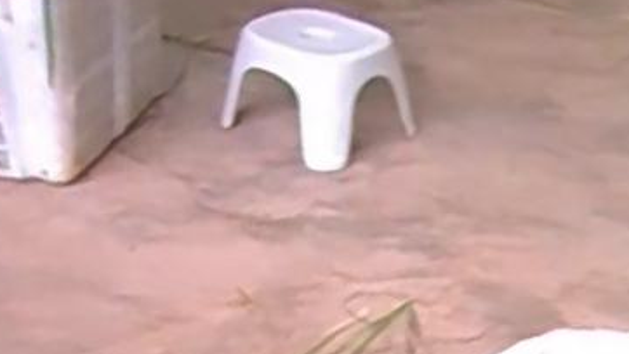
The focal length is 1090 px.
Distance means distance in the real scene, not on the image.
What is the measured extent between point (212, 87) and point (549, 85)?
62.6 cm

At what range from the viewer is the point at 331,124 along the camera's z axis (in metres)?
1.77

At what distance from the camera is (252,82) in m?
1.83

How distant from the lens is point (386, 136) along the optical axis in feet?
5.94

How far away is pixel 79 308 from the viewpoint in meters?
1.39

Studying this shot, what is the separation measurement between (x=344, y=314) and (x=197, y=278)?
8.26 inches

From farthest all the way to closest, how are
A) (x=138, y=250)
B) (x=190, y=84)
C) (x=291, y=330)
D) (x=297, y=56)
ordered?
(x=190, y=84), (x=297, y=56), (x=138, y=250), (x=291, y=330)

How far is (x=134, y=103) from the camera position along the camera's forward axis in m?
1.88

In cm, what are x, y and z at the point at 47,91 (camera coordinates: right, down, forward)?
(-37.8, -12.2, 153.6)

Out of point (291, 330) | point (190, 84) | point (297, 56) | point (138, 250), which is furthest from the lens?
point (190, 84)

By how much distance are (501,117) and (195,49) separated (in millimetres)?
641

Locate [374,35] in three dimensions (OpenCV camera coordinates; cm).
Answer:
(9.6, -22.8, 174.9)

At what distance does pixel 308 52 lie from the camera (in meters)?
1.75

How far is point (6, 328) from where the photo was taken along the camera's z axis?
1330mm

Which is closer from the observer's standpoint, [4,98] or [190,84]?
[4,98]

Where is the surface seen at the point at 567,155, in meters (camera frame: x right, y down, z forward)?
(0.394, -0.034, 1.710)

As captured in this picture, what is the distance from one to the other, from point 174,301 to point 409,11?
4.064 feet

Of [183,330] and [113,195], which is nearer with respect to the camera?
[183,330]

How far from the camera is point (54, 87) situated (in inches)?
59.83

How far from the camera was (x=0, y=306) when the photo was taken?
4.522 feet

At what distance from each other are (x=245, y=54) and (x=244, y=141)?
147 mm

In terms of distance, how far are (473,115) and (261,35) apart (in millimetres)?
411
